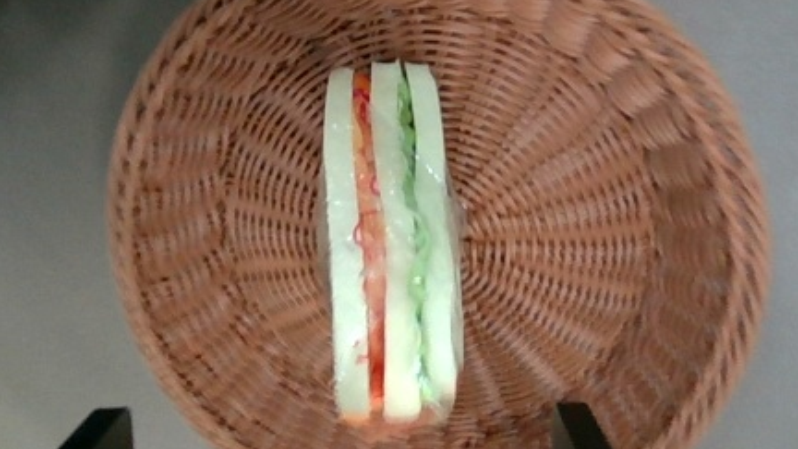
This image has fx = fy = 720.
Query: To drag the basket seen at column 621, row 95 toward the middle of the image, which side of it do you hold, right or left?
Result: left
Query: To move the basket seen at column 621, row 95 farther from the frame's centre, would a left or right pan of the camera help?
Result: left
